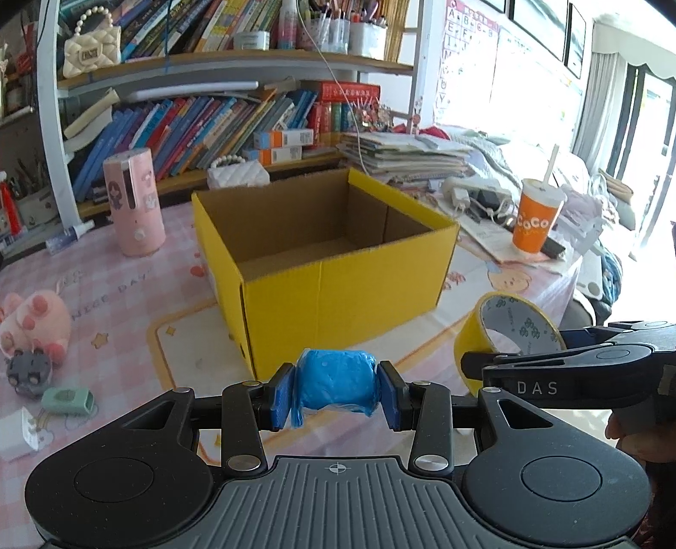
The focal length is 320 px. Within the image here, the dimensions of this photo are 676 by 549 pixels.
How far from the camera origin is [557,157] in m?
0.414

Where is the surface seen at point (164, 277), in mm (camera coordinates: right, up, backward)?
(-248, -1, -410)

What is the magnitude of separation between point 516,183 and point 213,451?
5.503ft

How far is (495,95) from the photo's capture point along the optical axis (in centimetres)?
147.2

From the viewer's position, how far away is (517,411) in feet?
0.249

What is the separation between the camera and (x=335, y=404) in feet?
0.402

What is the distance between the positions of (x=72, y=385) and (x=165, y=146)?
571mm

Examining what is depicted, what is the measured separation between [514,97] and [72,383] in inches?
90.85

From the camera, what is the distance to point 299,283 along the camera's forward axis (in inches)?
9.54

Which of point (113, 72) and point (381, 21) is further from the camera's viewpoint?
point (381, 21)

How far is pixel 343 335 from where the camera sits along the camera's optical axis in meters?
0.308

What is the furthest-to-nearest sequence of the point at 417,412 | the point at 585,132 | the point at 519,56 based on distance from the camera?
the point at 585,132, the point at 519,56, the point at 417,412

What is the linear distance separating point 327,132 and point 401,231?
0.608 meters

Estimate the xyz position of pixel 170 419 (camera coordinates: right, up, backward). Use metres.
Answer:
(-0.045, -0.038, -0.071)

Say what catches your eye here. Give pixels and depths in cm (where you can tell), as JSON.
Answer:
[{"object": "white charger", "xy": [17, 434]}, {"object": "orange cup", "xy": [537, 220], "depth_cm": 47.7}, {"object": "open yellow cardboard box", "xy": [338, 275], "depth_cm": 25.8}, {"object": "blue plastic roll", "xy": [336, 382], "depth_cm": 12.7}, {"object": "pink cylinder", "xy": [135, 207], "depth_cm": 40.4}, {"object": "green tag", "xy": [66, 399]}]

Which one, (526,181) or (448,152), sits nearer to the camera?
(526,181)

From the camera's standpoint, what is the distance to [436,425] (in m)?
0.072

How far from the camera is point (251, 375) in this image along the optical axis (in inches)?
11.36
